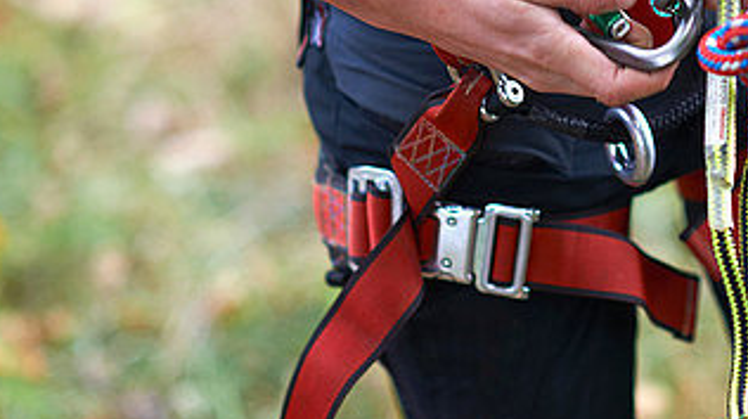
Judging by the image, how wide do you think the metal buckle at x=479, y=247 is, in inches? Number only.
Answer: 2.4
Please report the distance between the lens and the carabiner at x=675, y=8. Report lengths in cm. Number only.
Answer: 122.4
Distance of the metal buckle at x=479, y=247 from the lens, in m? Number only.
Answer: 1.319
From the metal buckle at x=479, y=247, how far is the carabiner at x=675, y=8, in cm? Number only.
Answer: 22.5
